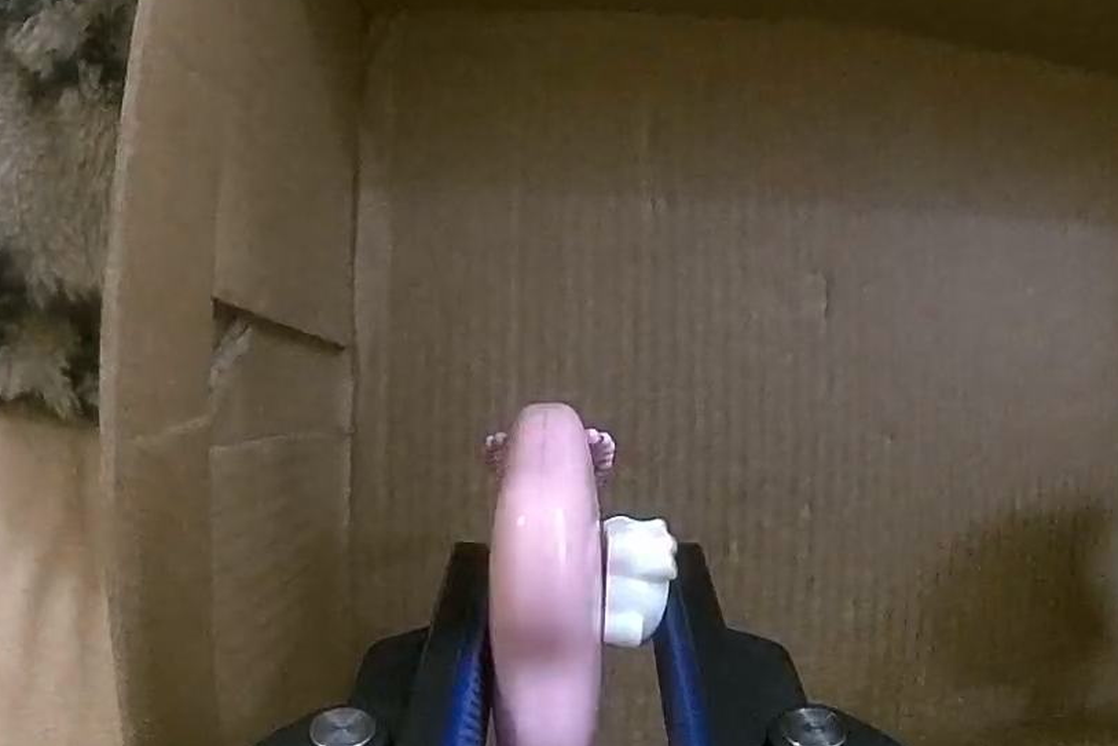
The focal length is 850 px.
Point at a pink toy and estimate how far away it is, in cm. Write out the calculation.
Pixel: (550, 553)
Edge pixels: (490, 598), (604, 598)
Size in pixels = 604 - 490 = 114 px
Physical size ≈ 1.3 cm
Depth = focal length × physical size / size in pixels = 850 × 1.3 / 114 = 9.7 cm
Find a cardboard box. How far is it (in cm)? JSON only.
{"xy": [787, 7], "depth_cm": 18.0}
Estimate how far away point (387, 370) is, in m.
0.181
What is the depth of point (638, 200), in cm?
18.6
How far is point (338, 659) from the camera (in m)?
0.162
